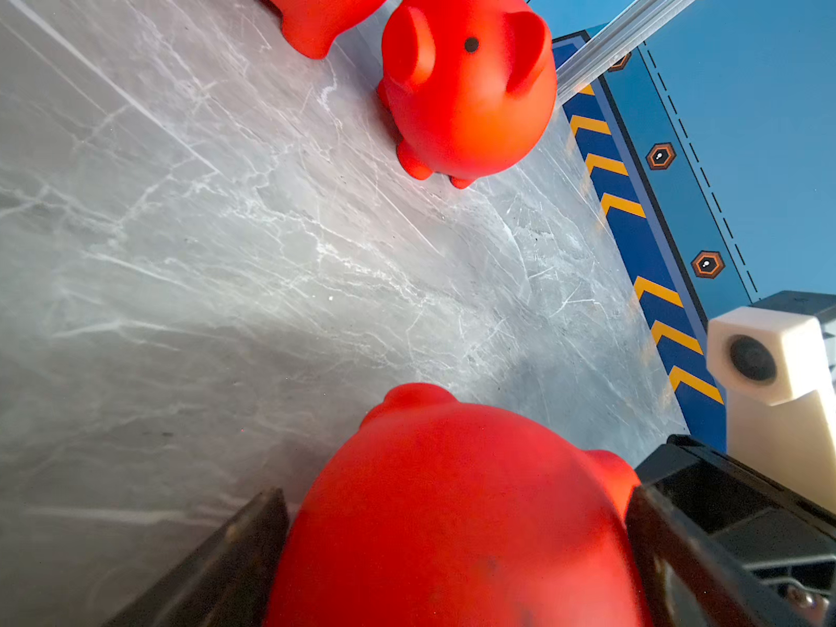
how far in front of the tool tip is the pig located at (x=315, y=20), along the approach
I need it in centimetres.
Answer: 16.7cm
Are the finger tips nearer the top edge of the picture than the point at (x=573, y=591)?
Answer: Yes
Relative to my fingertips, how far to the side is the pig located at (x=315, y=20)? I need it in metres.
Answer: Left: 0.076m
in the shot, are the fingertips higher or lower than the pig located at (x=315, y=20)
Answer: Lower
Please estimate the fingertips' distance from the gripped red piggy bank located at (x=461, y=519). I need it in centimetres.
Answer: 2.5cm
